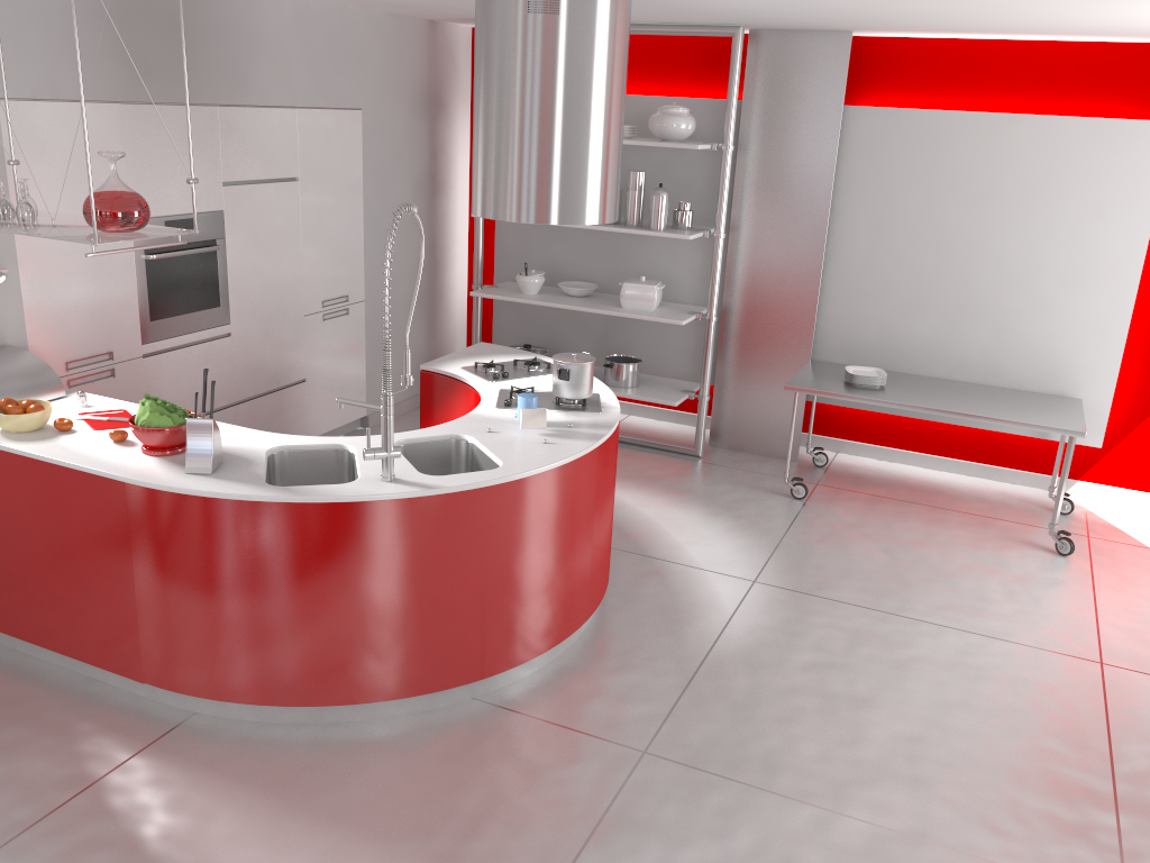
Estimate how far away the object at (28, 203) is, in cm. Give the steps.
Opposite edges: (22, 179), (32, 224)
True size ≈ 16.8 cm
Apparent size = √((32 - 22)² + (224 - 179)²) = 46 px
Focal length ≈ 1000 px
Distance from the camera = focal length · true size / apparent size = 1000 · 16.8 / 46 = 365.2 cm
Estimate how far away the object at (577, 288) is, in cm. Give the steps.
Opposite edges: (557, 285), (597, 288)
True size ≈ 26.4 cm
Apparent size = √((597 - 557)² + (288 - 285)²) = 40 px
Distance from the camera = focal length · true size / apparent size = 1000 · 26.4 / 40 = 660.0 cm
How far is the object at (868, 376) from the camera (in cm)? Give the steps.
Opposite edges: (845, 374), (887, 377)
True size ≈ 24.1 cm
Apparent size = √((887 - 845)² + (377 - 374)²) = 42 px
Distance from the camera = focal length · true size / apparent size = 1000 · 24.1 / 42 = 573.8 cm
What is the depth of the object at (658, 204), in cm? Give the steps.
Opposite edges: (660, 183), (659, 231)
True size ≈ 28.8 cm
Apparent size = √((660 - 659)² + (231 - 183)²) = 48 px
Distance from the camera = focal length · true size / apparent size = 1000 · 28.8 / 48 = 600.0 cm
